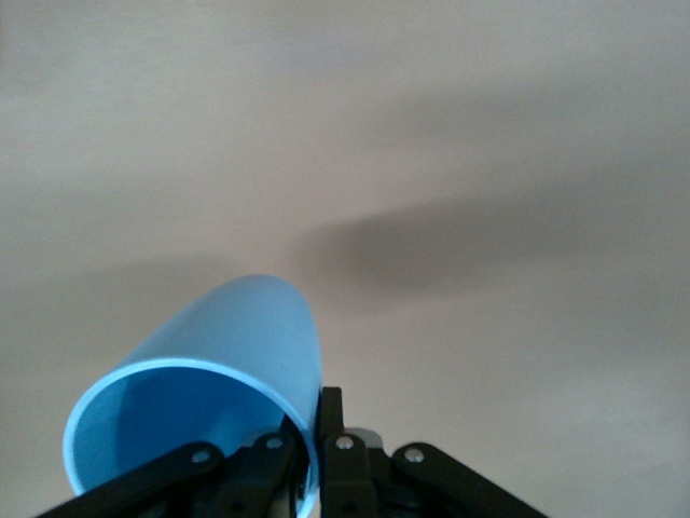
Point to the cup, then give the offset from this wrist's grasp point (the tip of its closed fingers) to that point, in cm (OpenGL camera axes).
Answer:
[199, 405], offset (-5.7, -0.6, -2.7)

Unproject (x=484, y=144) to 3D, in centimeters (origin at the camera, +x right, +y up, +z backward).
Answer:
(9.9, 8.5, -30.2)

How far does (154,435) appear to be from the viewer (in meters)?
0.166

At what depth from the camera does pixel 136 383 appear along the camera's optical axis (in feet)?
0.537

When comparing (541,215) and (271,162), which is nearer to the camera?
(271,162)

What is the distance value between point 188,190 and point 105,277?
0.104 m

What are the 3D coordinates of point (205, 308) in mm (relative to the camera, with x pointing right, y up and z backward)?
(-54, -18, -157)

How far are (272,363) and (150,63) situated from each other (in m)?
0.234

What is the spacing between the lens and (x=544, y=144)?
0.305 metres

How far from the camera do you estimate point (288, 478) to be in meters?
0.109

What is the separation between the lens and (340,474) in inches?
3.97

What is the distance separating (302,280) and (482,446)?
26.9cm

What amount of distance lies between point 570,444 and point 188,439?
421 millimetres

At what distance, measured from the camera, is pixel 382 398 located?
399mm

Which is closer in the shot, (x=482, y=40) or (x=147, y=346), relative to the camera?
(x=147, y=346)

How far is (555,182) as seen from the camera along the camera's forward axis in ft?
1.042

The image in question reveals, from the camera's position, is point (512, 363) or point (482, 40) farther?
point (512, 363)

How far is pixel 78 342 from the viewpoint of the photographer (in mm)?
355
